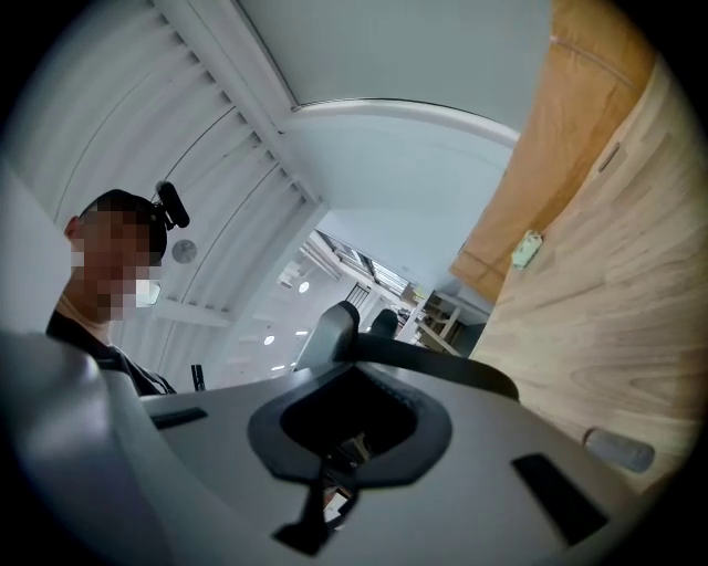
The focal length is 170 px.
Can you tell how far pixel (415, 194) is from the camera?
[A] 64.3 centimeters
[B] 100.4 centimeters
B
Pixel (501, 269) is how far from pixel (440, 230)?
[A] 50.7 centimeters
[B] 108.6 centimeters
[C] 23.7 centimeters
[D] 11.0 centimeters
A
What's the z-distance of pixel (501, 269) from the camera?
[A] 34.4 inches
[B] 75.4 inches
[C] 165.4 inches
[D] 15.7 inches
A
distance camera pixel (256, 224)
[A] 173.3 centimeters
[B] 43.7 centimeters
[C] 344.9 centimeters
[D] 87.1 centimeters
A
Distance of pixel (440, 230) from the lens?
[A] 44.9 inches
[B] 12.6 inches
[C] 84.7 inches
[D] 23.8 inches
A
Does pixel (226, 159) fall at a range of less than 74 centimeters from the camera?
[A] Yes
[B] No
B
